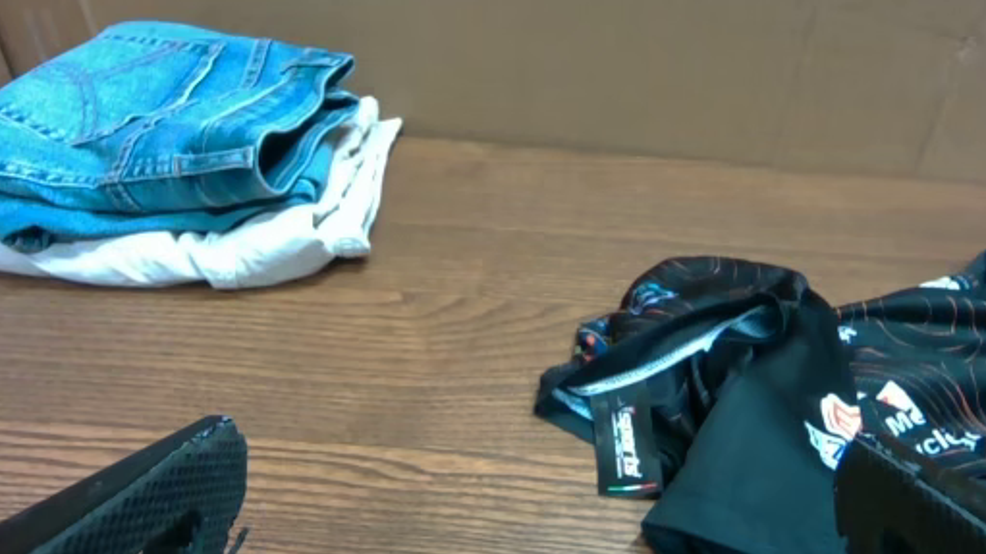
* **the cloth at (280,248) ahead of fingertips along the approach axis (centimetres):** 26.2
* **the black jersey ahead of fingertips along the approach axis (centimetres):** 20.9
* **L/R of the cloth at (280,248) w.r.t. gripper:** left
